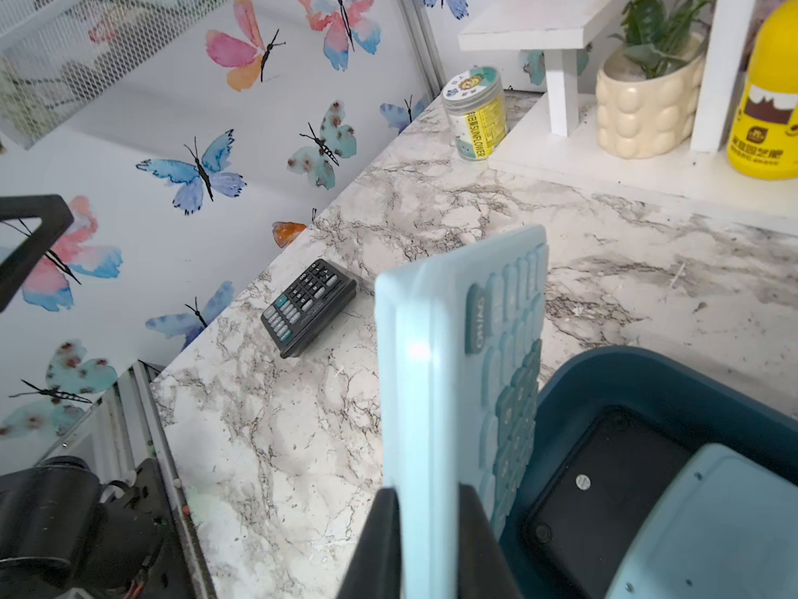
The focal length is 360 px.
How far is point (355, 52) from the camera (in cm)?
63.6
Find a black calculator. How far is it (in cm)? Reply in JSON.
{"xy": [314, 298], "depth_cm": 46.7}
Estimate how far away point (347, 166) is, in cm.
70.7
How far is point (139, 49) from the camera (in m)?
0.34
